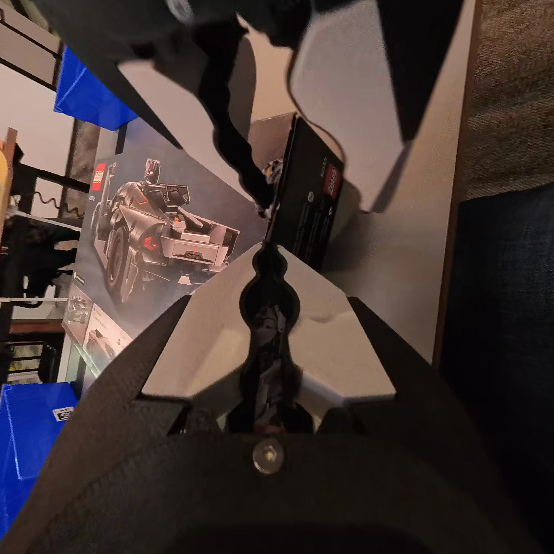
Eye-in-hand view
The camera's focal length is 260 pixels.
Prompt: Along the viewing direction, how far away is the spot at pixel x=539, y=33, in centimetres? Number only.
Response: 67.9

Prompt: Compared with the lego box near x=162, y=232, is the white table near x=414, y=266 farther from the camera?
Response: Nope

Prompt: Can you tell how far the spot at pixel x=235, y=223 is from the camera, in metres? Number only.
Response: 0.176

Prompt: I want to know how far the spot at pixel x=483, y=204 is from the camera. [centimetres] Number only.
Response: 20.3

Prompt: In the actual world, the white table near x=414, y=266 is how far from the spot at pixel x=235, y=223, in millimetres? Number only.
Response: 119

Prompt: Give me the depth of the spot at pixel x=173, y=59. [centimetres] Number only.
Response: 7.8

